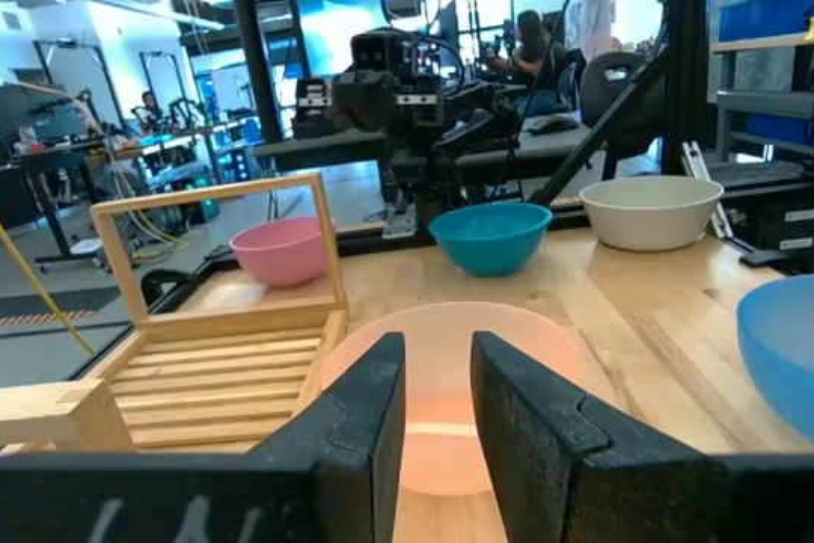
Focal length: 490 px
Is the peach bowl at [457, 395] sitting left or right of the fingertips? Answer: Right
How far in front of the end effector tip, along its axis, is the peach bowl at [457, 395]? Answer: 237 millimetres
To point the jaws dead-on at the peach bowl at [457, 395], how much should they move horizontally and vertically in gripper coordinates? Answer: 37 millimetres right; 167 millimetres down
